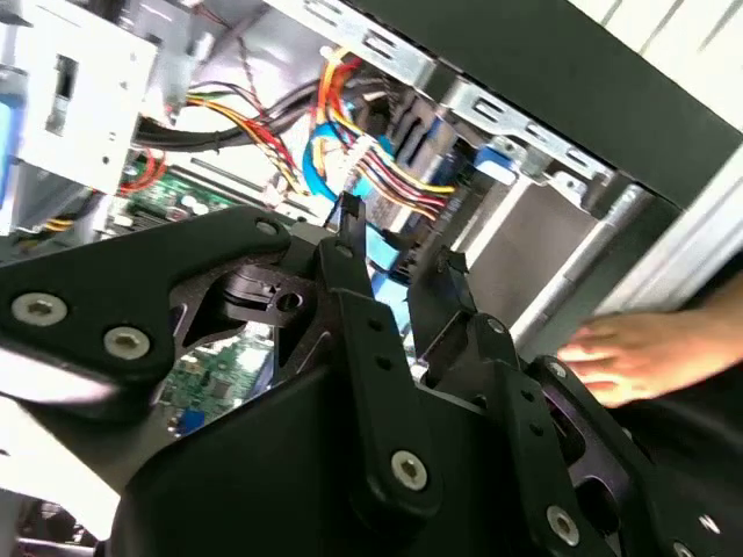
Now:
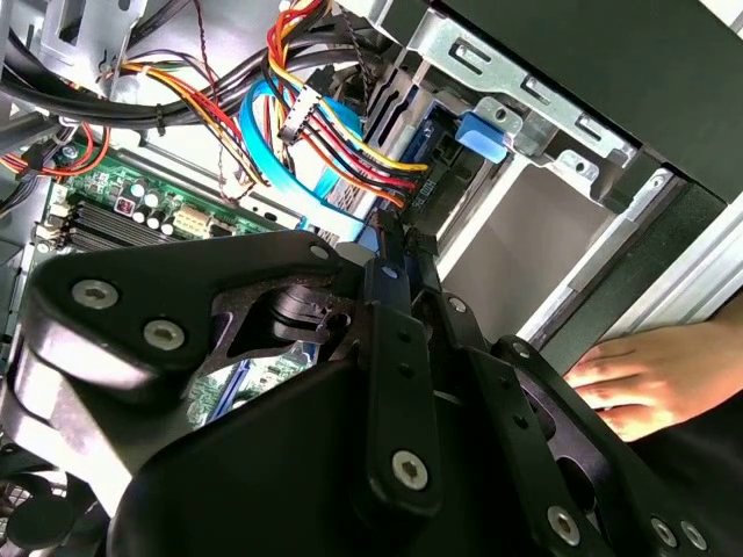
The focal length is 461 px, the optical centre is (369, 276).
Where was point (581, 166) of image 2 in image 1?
[571, 184]
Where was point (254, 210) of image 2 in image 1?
[288, 214]
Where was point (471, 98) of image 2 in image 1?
[487, 135]
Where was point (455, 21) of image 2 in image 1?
[477, 85]
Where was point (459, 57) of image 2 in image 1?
[479, 110]
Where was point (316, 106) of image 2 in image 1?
[371, 147]
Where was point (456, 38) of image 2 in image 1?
[477, 97]
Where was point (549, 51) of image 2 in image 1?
[546, 105]
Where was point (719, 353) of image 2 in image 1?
[698, 330]
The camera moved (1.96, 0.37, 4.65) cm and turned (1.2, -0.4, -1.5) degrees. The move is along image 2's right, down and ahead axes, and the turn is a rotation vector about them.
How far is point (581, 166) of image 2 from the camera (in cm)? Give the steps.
Same point in image 1: (571, 184)
Lens distortion: small
With the camera's turn undone = (571, 184) rotated by (-1.2, 0.4, 1.5) degrees = (576, 199)
Parallax in y = 199 - 166 = 33 px
Pixels from centre = 199 - 276 = -77 px
Depth = (focal length * move down - pixels from centre * move ahead) / parallax = (461 * 0.37 - (-77) * 4.65) / 33 = (170.57 - (-358.05)) / 33 = 528.62 / 33 = 16.0 cm
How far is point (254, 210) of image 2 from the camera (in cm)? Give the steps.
Same point in image 1: (288, 214)
Lens distortion: small
With the camera's turn undone = (288, 214) rotated by (-1.2, 0.4, 1.5) degrees = (293, 222)
Parallax in x = 293 - 254 = 39 px
Pixels from centre = 293 - 369 = -76 px
Depth = (focal length * move right - pixels from centre * move ahead) / parallax = (461 * 1.96 - (-76) * 4.65) / 39 = (903.56 - (-353.4)) / 39 = 1256.96 / 39 = 32.2 cm
